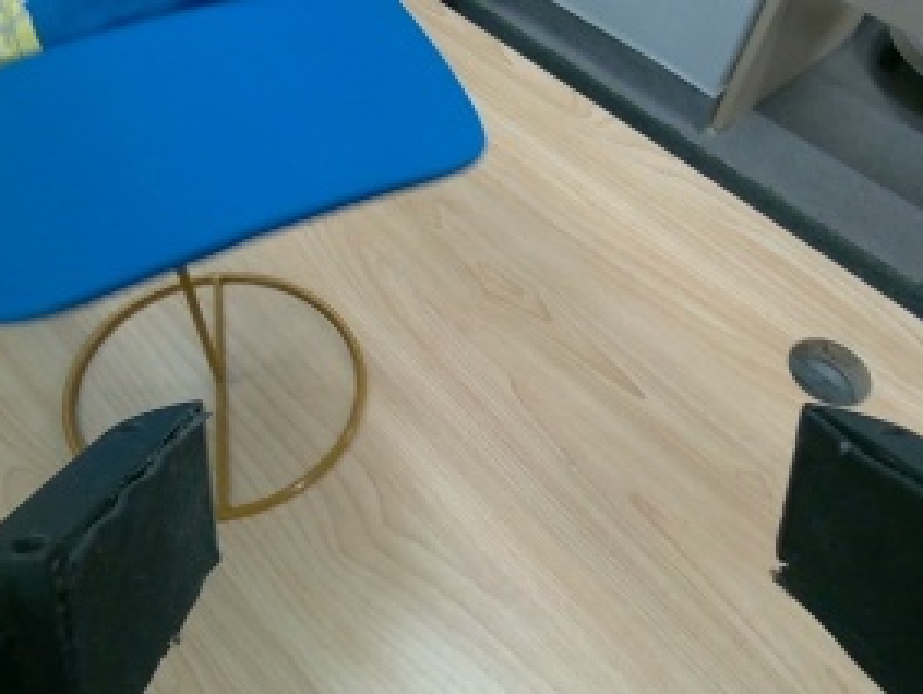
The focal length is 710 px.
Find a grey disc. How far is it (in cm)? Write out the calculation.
Position in the image: (829, 371)
Endpoints: (802, 344), (860, 402)
Apparent size = √((860 − 802)² + (402 − 344)²) = 82 px
Actual size ≈ 4.6 cm
Depth = focal length × actual size / apparent size = 710 × 4.6 / 82 = 39.8 cm
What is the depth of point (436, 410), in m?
0.387
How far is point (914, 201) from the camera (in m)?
1.445
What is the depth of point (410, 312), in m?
0.423
